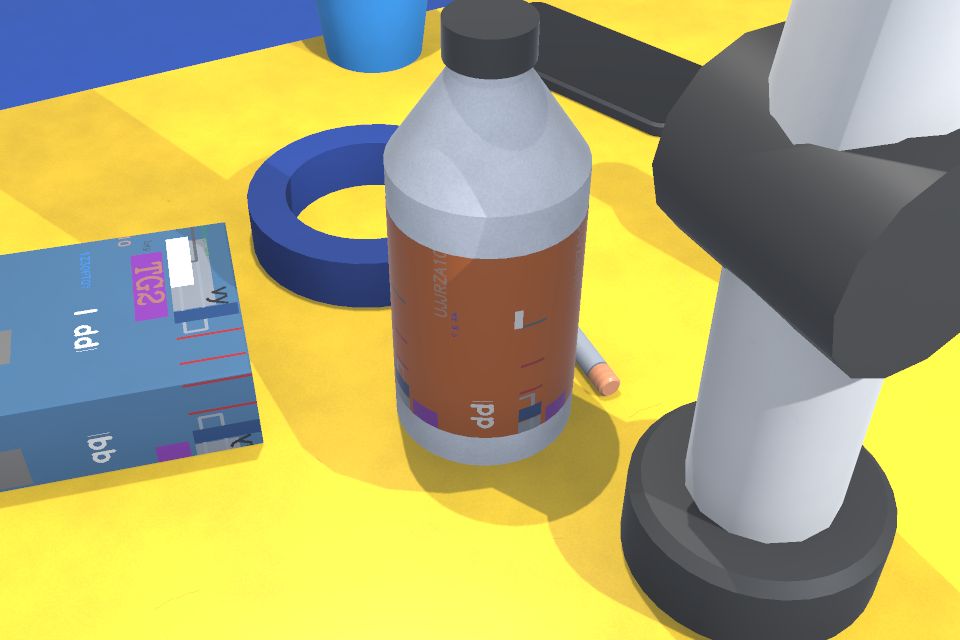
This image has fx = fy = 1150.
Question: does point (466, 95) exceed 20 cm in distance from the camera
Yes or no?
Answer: Yes

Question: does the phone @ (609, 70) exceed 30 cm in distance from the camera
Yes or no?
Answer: Yes

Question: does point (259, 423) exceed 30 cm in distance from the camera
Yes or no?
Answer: Yes

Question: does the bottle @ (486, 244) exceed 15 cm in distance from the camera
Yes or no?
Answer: Yes

